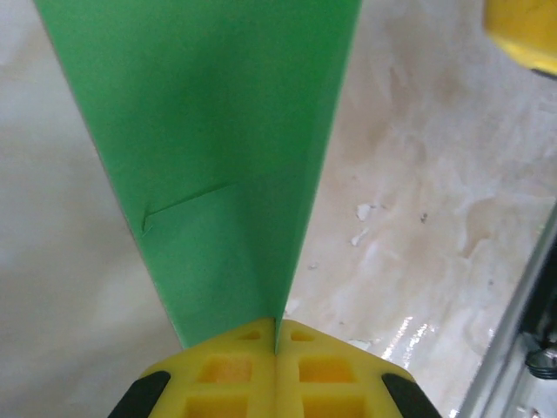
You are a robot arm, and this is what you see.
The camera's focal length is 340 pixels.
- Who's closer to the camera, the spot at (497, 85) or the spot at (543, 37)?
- The spot at (543, 37), I think.
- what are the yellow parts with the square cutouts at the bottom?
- The gripper's fingers.
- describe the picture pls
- A wrist-camera view of a yellow gripper with its fingers closed at the edge of a creased green sheet, over a pale, glossy, marbled surface.
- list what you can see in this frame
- A folded green sheet, yellow gripper fingers, a pale marbled surface, part of another yellow object and a metallic edge on the right.
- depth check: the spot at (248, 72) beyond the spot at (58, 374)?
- Yes
